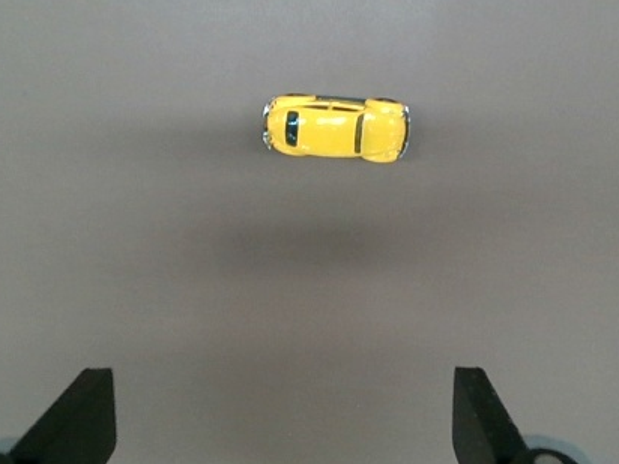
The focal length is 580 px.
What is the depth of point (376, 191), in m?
0.472
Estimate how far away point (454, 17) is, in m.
0.442
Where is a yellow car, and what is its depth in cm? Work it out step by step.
Position in the image: (319, 125)
Endpoints: (263, 125), (408, 131)
Size in the image = sqrt((408 - 263)^2 + (131 - 125)^2) = 145 px
True size: about 11.1 cm
Depth = focal length * true size / size in the image = 580 * 11.1 / 145 = 44.4 cm
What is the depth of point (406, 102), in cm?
45.7
